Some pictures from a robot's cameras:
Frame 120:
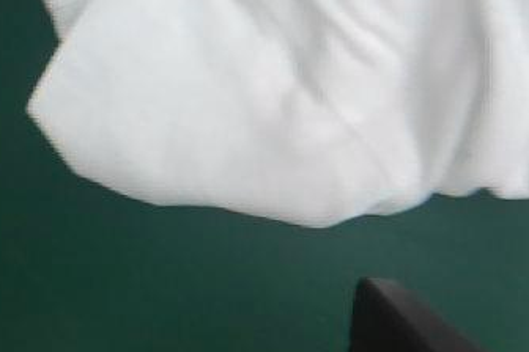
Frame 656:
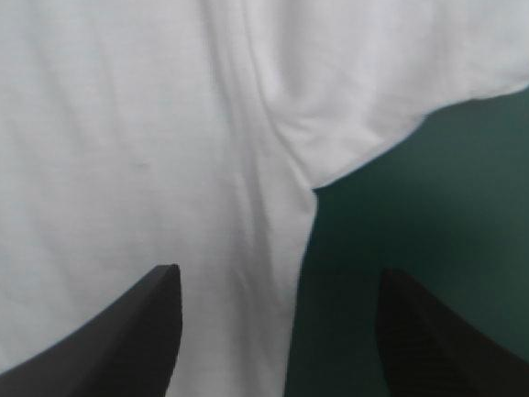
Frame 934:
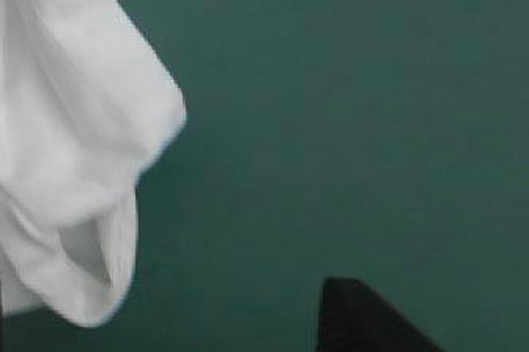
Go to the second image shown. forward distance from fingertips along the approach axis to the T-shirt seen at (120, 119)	39 mm
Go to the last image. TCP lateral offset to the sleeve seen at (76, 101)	left by 27 mm
